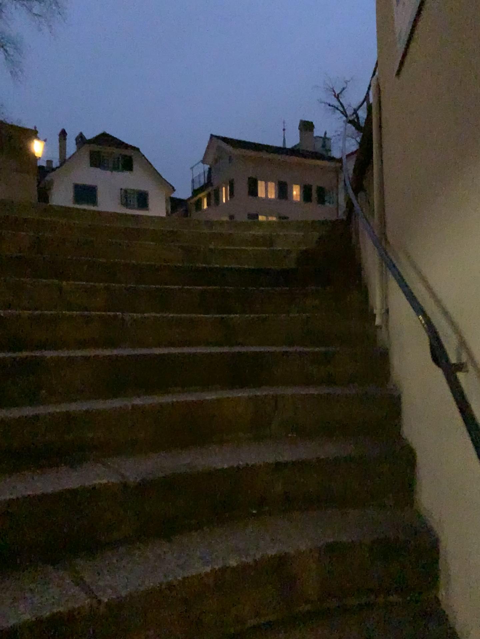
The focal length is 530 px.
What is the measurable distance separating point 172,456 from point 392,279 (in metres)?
1.18

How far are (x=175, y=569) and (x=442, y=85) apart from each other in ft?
4.68

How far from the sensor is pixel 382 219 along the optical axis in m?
2.34

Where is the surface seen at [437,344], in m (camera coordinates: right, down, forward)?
(0.48, 0.08, 1.29)

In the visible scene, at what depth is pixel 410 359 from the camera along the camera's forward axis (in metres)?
1.96

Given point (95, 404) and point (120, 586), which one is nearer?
point (120, 586)

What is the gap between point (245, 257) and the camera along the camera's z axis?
3578 mm

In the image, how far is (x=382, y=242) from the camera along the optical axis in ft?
7.73

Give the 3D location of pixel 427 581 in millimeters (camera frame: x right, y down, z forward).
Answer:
(539, 770, 1518)

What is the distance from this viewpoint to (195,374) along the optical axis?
2.33 metres

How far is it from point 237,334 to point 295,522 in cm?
120

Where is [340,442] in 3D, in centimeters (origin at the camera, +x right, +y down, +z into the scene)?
(37, 48, 196)

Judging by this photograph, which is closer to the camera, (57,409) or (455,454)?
(455,454)

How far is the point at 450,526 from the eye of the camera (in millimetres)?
1393

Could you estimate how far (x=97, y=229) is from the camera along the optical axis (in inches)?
142

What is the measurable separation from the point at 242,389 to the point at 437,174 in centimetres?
116

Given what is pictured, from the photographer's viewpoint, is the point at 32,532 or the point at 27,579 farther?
the point at 32,532

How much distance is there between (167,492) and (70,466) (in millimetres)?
306

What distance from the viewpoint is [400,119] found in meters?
1.98

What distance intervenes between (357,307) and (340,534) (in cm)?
168

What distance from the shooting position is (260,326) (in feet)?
9.10

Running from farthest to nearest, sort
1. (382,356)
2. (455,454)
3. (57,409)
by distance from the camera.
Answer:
(382,356) > (57,409) > (455,454)

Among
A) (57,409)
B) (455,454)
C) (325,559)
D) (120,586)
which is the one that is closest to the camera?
(120,586)
